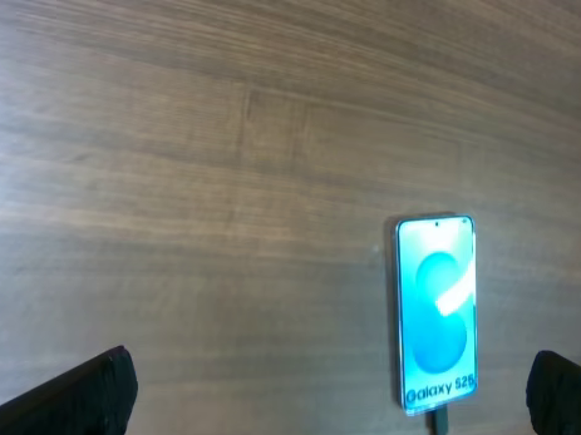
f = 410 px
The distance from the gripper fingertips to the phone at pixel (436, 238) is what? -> Looks like 225 millimetres.
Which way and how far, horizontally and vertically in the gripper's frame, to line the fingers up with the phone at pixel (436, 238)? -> It's 74 millimetres right and 70 millimetres down in the gripper's frame.
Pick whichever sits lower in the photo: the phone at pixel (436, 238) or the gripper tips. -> The gripper tips are lower in the photo.
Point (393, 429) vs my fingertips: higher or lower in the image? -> Point (393, 429) is lower in the image.
